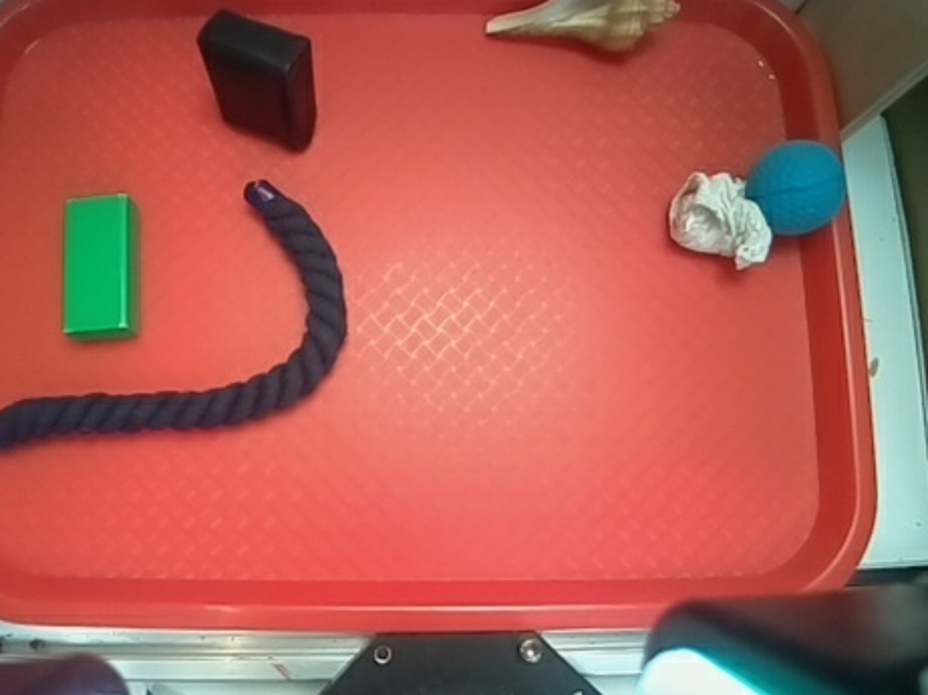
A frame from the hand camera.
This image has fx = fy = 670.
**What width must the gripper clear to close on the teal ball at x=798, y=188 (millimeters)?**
roughly 40 mm

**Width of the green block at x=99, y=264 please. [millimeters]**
roughly 32 mm

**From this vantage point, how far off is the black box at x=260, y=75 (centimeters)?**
roughly 26.4 cm

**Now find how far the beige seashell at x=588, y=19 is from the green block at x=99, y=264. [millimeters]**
roughly 249 mm

